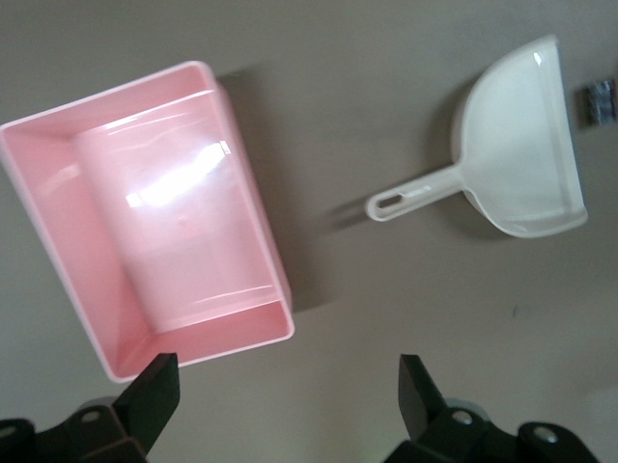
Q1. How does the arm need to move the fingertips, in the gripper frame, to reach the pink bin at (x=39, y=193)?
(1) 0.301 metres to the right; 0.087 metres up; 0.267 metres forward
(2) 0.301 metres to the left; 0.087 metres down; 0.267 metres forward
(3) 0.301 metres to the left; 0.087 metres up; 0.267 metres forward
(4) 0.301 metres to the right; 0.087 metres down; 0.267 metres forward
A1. 3

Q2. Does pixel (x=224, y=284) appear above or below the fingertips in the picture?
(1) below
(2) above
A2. 2

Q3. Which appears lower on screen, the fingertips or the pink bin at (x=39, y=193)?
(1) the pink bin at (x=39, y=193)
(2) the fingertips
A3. 2

